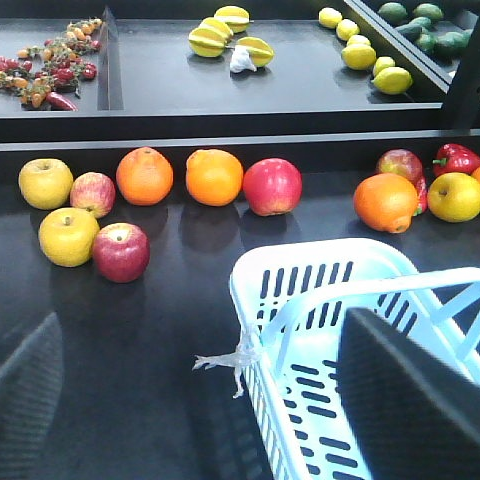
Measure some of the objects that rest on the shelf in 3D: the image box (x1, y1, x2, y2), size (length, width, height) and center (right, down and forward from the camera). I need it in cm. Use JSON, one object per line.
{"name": "red apple", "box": [92, 222, 150, 283], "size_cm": [7.1, 6.0, 6.6], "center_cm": [-15.9, 2.6, 66.0]}
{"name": "yellow apple", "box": [38, 207, 100, 267], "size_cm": [7.5, 6.0, 6.6], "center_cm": [-23.4, 0.5, 67.1]}

